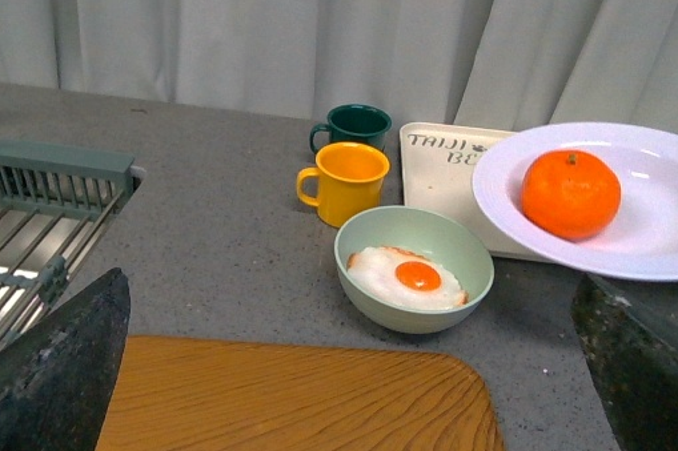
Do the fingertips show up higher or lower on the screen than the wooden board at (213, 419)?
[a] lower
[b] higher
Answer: b
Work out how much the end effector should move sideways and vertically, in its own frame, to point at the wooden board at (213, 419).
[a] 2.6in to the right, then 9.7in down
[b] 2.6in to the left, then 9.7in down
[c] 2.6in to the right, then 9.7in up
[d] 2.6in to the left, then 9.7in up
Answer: b
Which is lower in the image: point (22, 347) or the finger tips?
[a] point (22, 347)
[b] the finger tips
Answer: a
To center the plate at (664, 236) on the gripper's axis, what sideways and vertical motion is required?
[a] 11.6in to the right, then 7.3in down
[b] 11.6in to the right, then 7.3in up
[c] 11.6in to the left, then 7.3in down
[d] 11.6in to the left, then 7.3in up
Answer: a
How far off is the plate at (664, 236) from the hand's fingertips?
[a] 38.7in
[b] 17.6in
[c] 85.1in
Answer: b
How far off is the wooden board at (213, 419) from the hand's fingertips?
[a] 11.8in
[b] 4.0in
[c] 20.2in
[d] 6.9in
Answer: a
